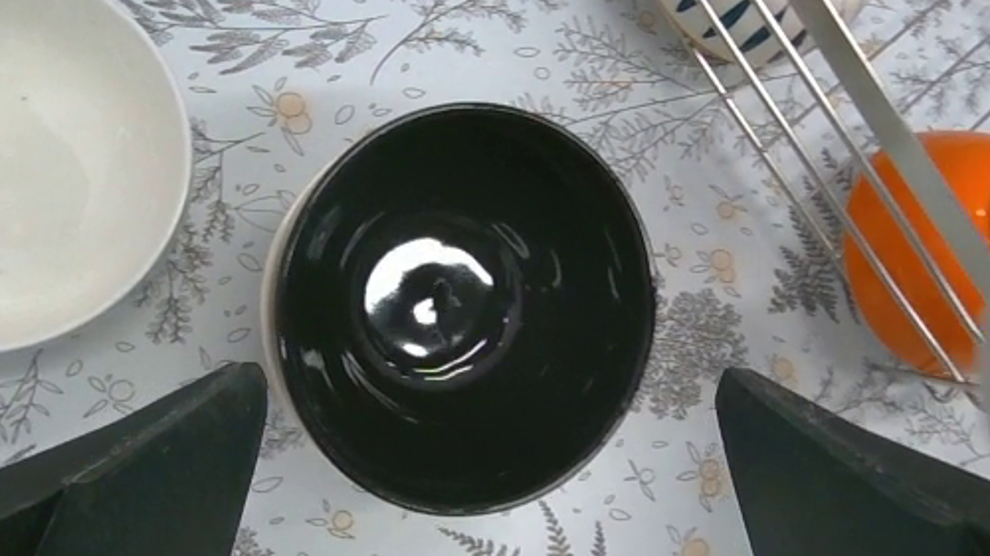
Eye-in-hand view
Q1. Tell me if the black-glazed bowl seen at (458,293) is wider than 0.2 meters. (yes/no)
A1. no

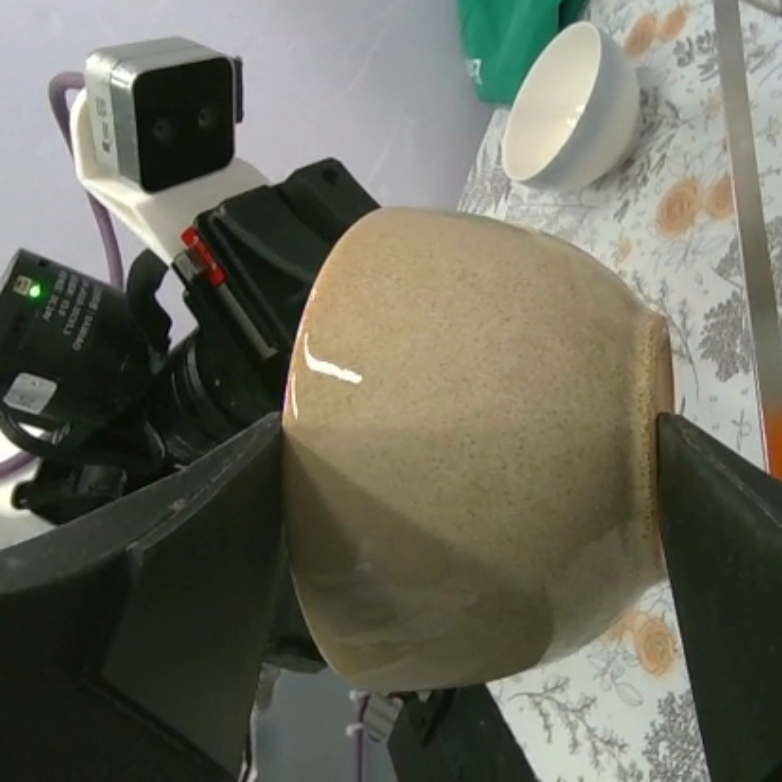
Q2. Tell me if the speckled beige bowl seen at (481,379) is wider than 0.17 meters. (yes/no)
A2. no

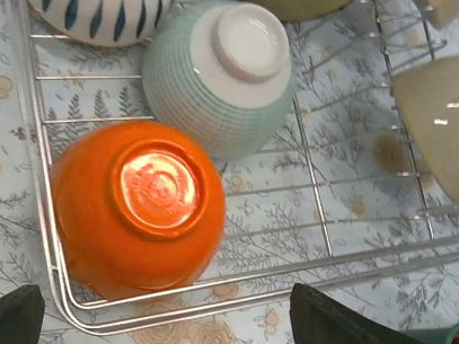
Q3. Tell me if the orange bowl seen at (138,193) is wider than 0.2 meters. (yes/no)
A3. no

